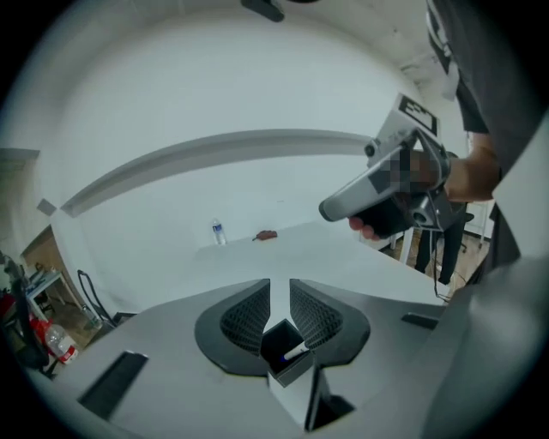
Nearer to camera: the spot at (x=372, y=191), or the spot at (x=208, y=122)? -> the spot at (x=372, y=191)
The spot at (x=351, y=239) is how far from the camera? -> 0.651 m
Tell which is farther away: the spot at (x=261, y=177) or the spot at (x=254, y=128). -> the spot at (x=261, y=177)
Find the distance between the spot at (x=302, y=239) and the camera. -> 0.755 m
